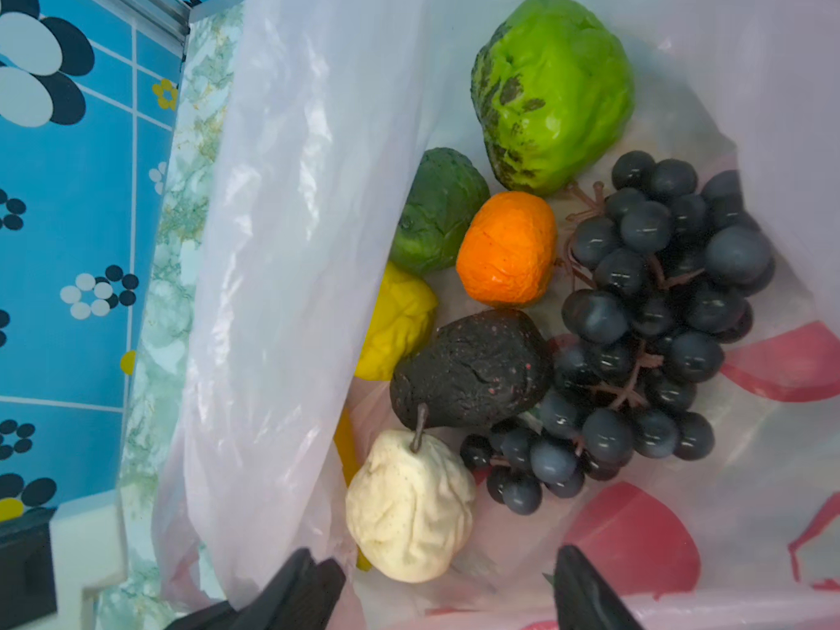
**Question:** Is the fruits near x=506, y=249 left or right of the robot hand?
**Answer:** right

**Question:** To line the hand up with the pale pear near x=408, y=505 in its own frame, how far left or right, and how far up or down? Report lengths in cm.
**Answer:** 0.7 cm left / 4.9 cm down

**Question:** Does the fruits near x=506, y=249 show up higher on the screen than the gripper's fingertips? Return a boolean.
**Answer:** true

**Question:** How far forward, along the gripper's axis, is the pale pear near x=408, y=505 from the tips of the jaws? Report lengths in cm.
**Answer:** 6.3 cm

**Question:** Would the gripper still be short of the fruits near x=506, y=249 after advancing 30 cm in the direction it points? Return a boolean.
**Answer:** false

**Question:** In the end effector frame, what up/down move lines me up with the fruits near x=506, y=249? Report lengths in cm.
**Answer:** 4.0 cm up

